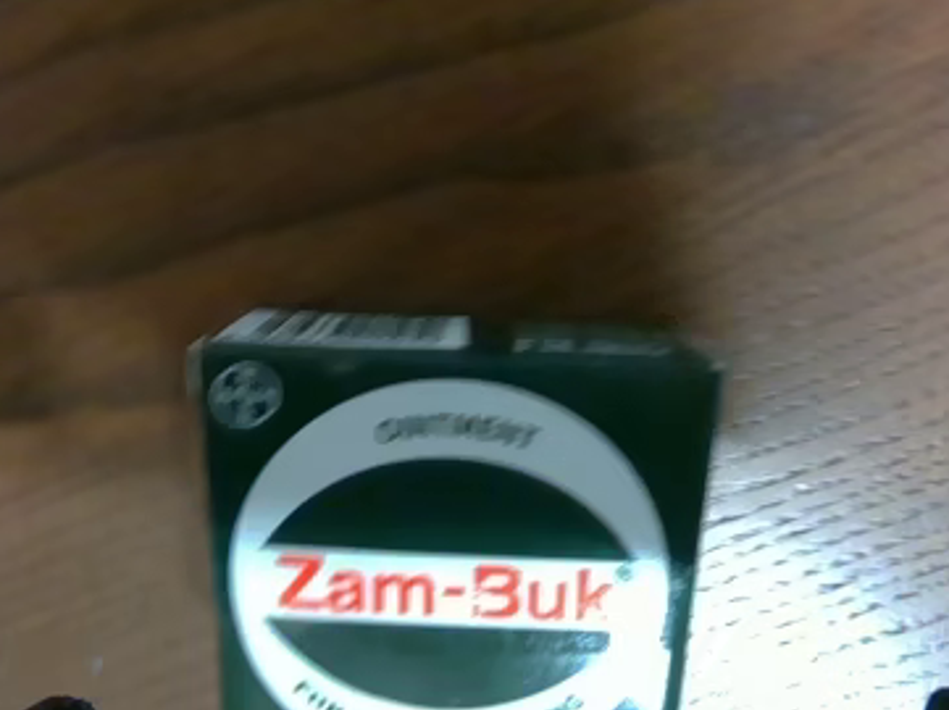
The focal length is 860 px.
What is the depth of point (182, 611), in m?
0.142
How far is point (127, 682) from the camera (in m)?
0.146
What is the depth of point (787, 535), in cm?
13.6
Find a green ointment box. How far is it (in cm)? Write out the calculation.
Location: (461, 461)
Edge pixels: (215, 546), (696, 550)
Span in the image = √((696 − 215)² + (550 − 546)²) = 481 px
Actual span ≈ 6.0 cm
Depth = focal length × actual span / span in the image = 860 × 6.0 / 481 = 10.7 cm
